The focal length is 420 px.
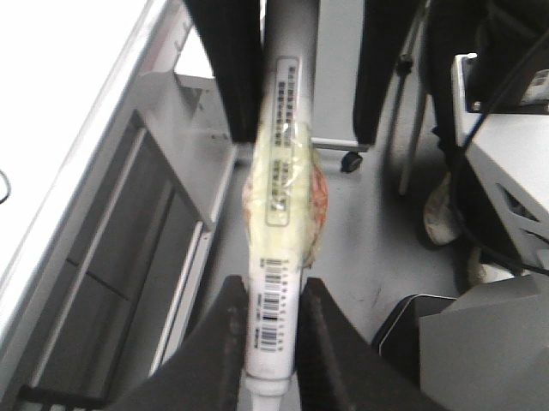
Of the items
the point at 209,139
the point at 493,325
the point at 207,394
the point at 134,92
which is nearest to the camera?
the point at 207,394

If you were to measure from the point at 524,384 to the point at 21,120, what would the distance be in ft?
1.979

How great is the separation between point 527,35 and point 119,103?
367 mm

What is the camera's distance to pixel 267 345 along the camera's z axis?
107 millimetres

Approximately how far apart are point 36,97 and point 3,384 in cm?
22.2

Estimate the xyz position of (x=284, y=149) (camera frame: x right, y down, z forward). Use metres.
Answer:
(0.002, -0.010, 0.112)

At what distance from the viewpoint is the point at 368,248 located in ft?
3.788

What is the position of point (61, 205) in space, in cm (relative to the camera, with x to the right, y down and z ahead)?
(-16.7, 1.4, 33.4)

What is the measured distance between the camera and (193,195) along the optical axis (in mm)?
665

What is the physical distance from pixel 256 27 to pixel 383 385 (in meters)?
0.098

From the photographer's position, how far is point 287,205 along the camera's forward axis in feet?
0.362

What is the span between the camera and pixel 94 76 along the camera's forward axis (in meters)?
0.379

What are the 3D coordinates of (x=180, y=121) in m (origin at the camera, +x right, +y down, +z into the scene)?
(-0.134, -0.096, 0.603)

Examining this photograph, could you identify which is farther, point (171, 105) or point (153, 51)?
point (171, 105)

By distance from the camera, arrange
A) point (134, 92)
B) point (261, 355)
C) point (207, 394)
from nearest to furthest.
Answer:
point (207, 394) < point (261, 355) < point (134, 92)

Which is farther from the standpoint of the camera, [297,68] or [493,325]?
[493,325]

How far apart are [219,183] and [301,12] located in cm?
70.8

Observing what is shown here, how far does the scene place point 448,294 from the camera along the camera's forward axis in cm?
107.2

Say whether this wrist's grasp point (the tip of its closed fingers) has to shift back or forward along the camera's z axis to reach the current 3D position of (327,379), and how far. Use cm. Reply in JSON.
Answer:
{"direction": "back", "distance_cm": 4.4}

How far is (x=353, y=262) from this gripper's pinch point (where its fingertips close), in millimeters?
1058

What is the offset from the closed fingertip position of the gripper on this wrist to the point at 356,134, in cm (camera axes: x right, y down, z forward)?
(2.3, -4.8, 0.1)

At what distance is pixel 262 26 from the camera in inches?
5.33

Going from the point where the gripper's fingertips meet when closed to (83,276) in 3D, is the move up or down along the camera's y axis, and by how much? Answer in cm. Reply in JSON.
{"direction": "down", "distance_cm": 5.6}

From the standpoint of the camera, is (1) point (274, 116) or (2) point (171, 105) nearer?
(1) point (274, 116)

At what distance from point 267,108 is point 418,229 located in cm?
113.9

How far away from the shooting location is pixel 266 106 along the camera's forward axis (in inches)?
4.51

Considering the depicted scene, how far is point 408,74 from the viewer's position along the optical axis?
1422mm
